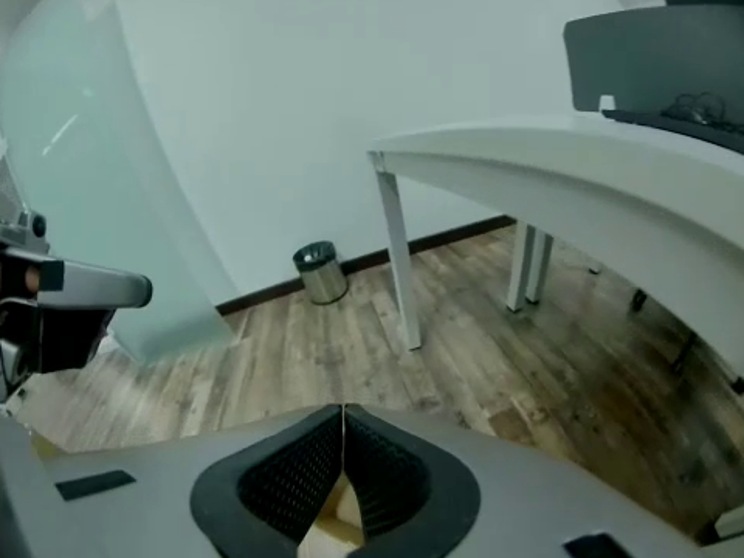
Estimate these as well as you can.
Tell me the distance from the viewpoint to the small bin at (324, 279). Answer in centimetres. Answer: 124.3 centimetres
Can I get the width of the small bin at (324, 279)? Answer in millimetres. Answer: 208 millimetres
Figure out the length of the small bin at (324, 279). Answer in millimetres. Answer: 350 millimetres
